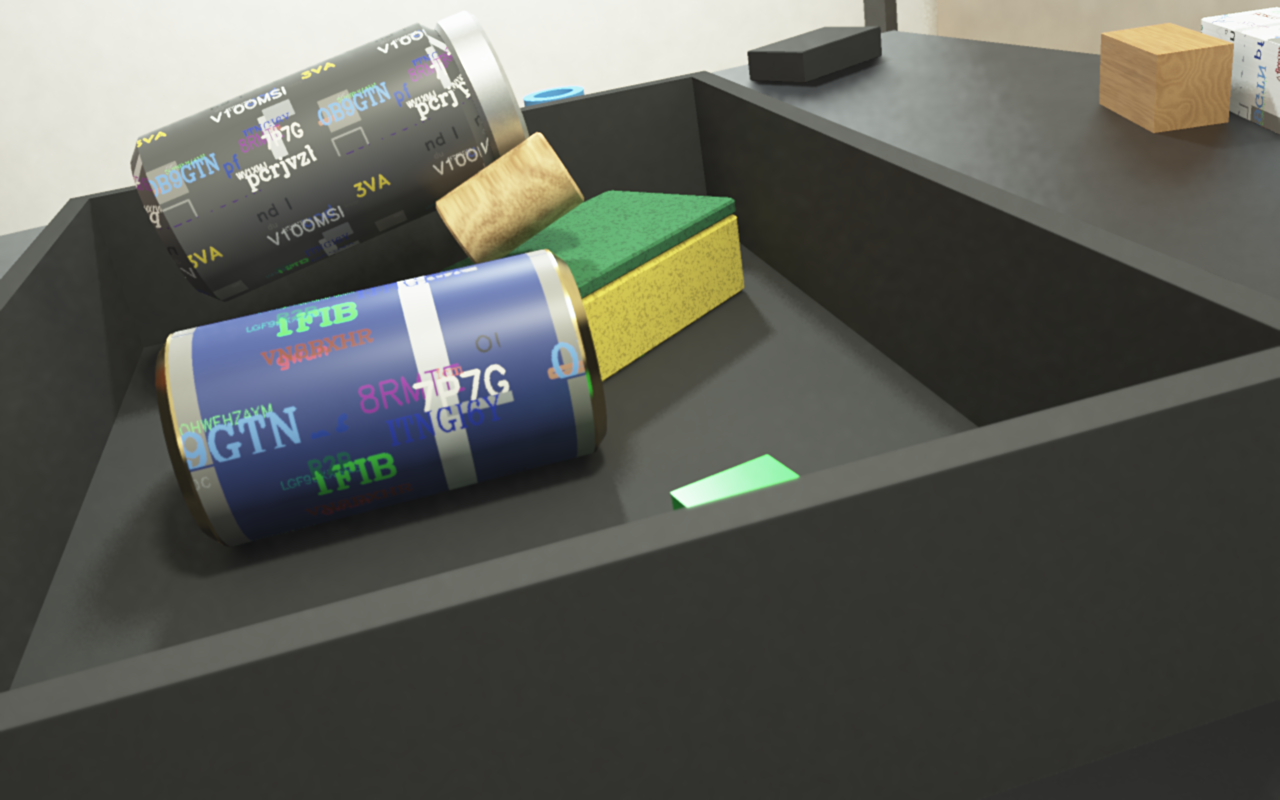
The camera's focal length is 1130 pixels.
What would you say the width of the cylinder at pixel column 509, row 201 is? 1.2 inches
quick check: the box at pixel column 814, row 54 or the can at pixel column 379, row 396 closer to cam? the can
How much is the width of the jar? 2.5 inches
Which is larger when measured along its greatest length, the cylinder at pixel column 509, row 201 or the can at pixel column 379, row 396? the can
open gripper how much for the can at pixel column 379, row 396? 2.5 inches
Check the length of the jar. 5.3 inches
